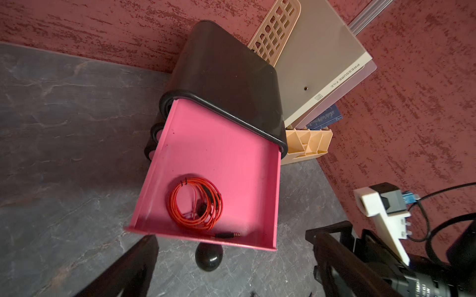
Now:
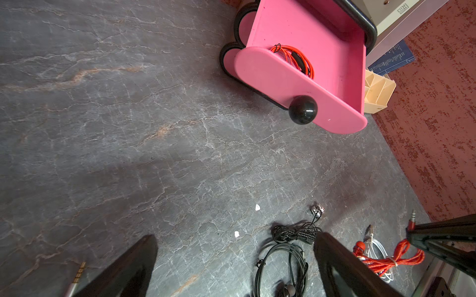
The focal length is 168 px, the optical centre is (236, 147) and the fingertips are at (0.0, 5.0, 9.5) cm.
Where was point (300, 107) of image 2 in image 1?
[204, 257]
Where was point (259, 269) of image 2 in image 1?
out of view
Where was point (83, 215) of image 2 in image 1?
out of view
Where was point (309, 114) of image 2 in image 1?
[214, 262]
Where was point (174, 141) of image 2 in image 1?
[75, 285]
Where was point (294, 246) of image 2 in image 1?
out of view
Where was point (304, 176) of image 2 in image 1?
[242, 262]
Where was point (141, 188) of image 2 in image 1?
out of view
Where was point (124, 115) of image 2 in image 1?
[2, 274]
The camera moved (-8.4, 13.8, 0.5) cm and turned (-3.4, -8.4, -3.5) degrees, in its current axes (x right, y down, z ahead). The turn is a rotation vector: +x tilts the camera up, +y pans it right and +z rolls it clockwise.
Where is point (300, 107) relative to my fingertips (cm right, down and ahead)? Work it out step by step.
Same point in image 1: (204, 257)
Lens distortion: small
With the camera's turn undone = (204, 257) rotated by (3.4, 8.4, 3.5) degrees = (224, 240)
Parallax in y = 240 - 107 = 133 px
Pixels from centre = 240 - 147 = 93 px
Depth = (focal length · move down - pixels from centre · move ahead) / parallax = (168 · 13.8 - 93 · 0.5) / 133 = (2318.4 - 46.5) / 133 = 2271.9 / 133 = 17.1 cm
Right of the camera ≈ 6.6 cm
Down from the camera ≈ -3.9 cm
From the fingertips = (right, down, depth) - fingertips = (6.6, -3.9, 17.1) - (0.0, 5.0, 9.5) = (6.6, -8.9, 7.6) cm
If I closed now, would that point be between the fingertips? no
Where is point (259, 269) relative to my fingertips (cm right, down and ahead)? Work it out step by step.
Same point in image 1: out of view, so can't triangulate
Depth ≈ 20.8 cm
Right of the camera ≈ 2.9 cm
Down from the camera ≈ 14.3 cm
From the fingertips = (right, down, depth) - fingertips = (2.9, 14.3, 20.8) - (0.0, 5.0, 9.5) = (2.9, 9.3, 11.3) cm
If I closed now, would that point be between the fingertips? no
